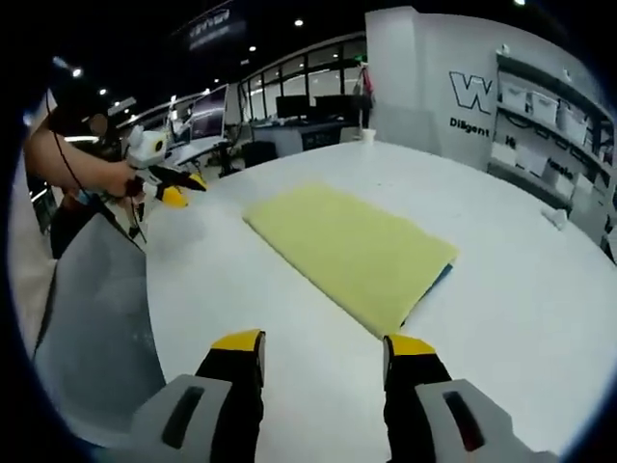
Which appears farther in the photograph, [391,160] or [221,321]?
[391,160]

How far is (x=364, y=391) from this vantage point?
0.502 feet

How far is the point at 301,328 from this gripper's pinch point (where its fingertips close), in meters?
0.103

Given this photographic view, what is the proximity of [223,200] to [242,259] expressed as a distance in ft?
0.927

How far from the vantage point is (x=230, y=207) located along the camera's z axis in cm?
46.6

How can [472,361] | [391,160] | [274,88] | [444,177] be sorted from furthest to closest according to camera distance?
1. [274,88]
2. [391,160]
3. [444,177]
4. [472,361]

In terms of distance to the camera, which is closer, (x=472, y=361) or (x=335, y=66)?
(x=472, y=361)

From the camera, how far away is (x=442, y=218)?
0.378 metres

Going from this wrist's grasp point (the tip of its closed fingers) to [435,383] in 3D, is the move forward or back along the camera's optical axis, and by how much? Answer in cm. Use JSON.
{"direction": "back", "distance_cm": 7.5}

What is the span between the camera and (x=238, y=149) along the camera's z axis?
393.5 centimetres

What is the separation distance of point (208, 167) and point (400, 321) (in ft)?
15.676

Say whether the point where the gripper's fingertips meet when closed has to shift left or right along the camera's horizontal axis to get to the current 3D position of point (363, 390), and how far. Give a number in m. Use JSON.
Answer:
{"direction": "right", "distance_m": 0.031}

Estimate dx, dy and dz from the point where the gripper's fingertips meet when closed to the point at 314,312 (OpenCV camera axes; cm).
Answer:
(-1.7, 2.8, 10.5)

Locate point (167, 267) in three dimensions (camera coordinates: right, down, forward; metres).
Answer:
(-0.287, 0.049, 0.305)

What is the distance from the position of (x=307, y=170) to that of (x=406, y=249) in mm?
457

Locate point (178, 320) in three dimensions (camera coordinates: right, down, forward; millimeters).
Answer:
(-195, 109, 219)

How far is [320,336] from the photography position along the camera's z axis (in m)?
0.206

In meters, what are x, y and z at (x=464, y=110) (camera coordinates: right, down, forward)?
(1.689, -1.535, 1.564)

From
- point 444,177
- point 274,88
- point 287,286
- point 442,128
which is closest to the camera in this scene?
point 287,286

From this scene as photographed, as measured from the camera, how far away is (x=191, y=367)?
167 mm

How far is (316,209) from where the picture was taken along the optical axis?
416mm

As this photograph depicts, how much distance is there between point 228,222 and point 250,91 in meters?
6.658

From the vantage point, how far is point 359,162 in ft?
2.289

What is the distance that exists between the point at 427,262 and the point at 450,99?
258.4 cm

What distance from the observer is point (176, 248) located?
35.0 cm

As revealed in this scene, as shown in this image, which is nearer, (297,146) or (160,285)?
(160,285)

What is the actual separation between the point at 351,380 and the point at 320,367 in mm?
34
